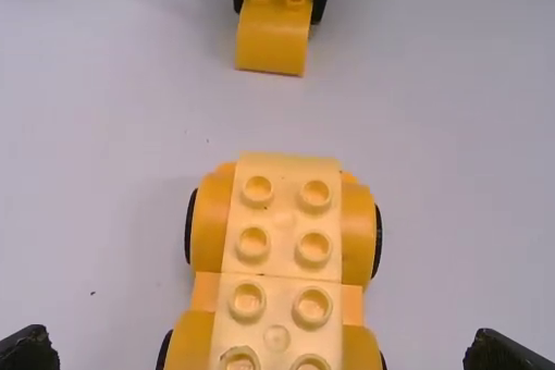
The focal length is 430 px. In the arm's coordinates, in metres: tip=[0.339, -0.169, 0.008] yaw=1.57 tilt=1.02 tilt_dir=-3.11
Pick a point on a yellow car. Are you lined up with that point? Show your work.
Yellow car: pixel (275, 309)
Spot straight below the gripper: (261, 357)
Gap right in the image ≈ 0.004 m
Gap up in the image ≈ 0.012 m
Image right, in the arm's axes = (cos(yaw), sin(yaw)) = (cos(1.57), sin(1.57)) = (0.001, 1.000)
Image up, in the arm's axes = (-sin(yaw), cos(yaw)) = (-1.000, 0.001)
Move = gap right * image right + gap up * image up = 0.004 * (0.001, 1.000) + 0.012 * (-1.000, 0.001) = (-0.012, 0.004) m
Goal = tip + move = (0.339, -0.169) + (-0.012, 0.004) = (0.327, -0.165) m
Distance to move = sqrt((-0.012)^2 + 0.004^2) = 0.013 m
Lined up (within 0.02 m)? 0.013 < 0.02, so yes
